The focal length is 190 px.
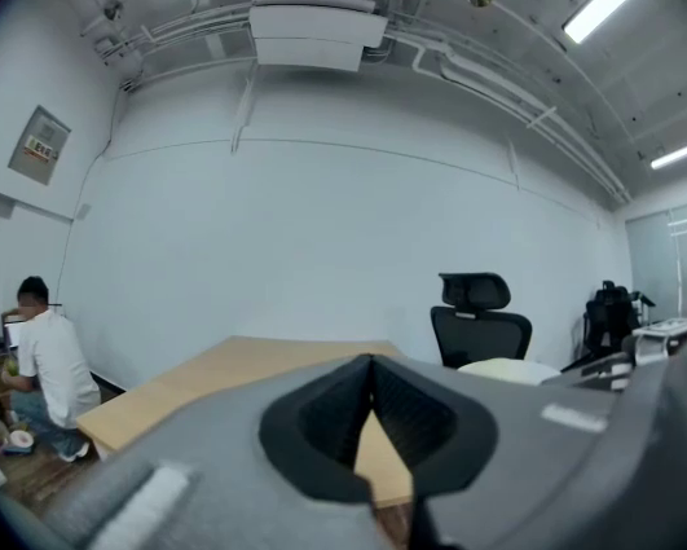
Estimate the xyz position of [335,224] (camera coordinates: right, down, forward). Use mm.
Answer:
(-54, -338, 1278)

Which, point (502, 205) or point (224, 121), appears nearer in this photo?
point (224, 121)

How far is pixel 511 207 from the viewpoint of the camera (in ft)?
4.653

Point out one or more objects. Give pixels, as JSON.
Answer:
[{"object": "plate", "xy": [511, 372]}]

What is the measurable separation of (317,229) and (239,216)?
54.9 centimetres

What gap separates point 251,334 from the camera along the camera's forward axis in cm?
119.0

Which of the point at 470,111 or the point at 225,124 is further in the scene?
the point at 470,111

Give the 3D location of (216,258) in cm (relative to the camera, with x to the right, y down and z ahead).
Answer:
(-85.3, -10.3, 120.0)

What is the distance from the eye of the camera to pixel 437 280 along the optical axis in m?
1.309

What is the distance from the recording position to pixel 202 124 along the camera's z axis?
4.098 ft

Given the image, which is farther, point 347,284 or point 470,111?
point 470,111

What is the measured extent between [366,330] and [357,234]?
0.638 m

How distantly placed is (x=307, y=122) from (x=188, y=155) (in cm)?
103.4

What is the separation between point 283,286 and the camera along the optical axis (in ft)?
4.022

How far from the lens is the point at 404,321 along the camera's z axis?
1272 millimetres

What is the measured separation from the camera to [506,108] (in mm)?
1095

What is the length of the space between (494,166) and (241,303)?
2503 mm

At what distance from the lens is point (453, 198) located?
53.91 inches
